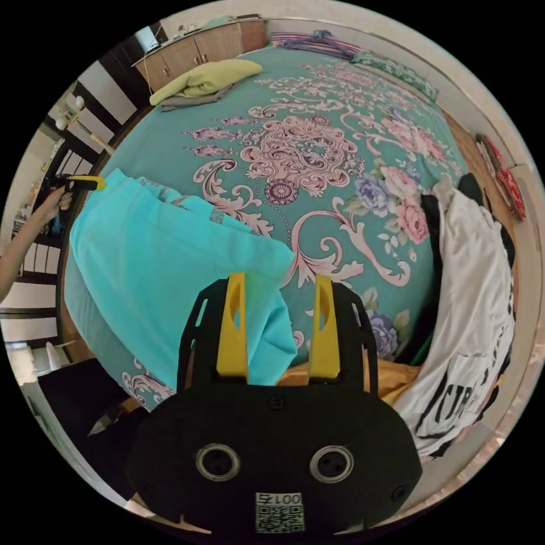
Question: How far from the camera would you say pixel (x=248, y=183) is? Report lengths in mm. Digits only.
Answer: 222

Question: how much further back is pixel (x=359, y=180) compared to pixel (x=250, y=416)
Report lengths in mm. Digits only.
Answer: 177

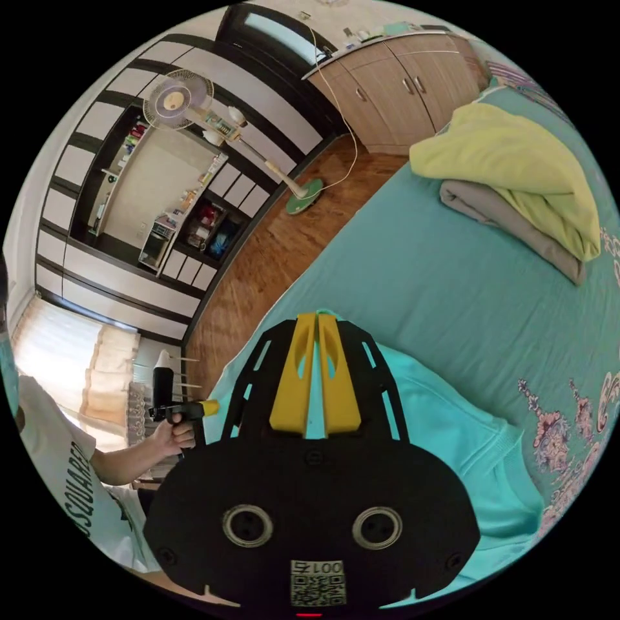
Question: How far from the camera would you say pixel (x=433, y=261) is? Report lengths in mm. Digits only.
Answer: 188

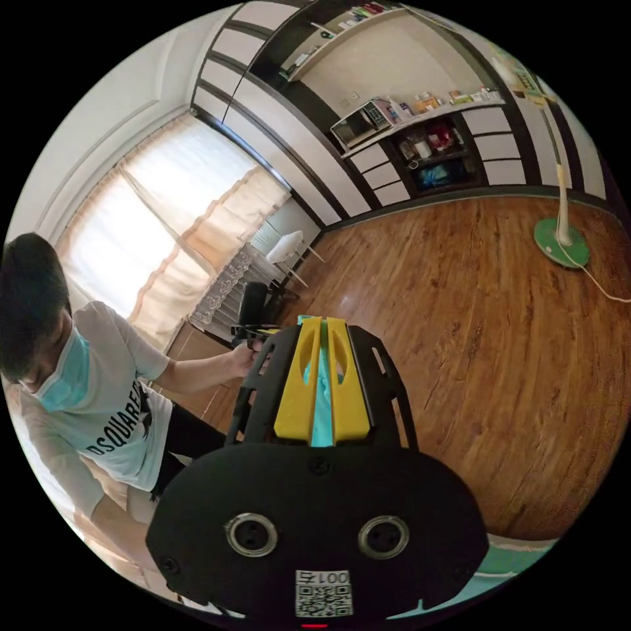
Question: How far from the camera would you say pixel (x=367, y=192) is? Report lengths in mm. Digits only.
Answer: 1780

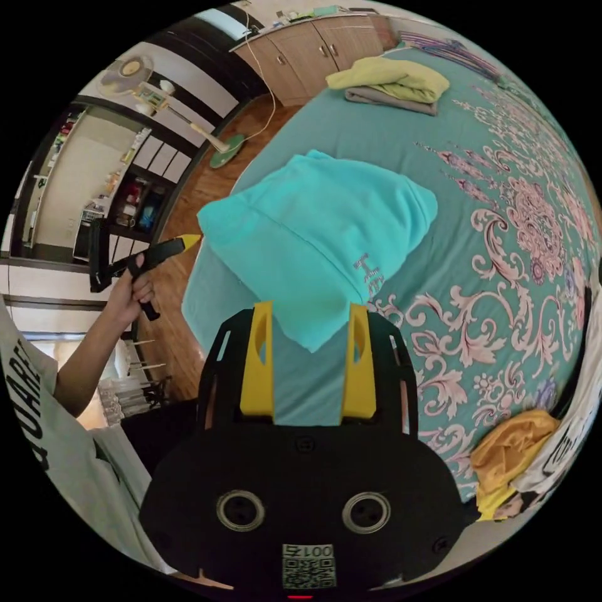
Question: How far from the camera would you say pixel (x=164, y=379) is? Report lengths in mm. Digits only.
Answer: 1622

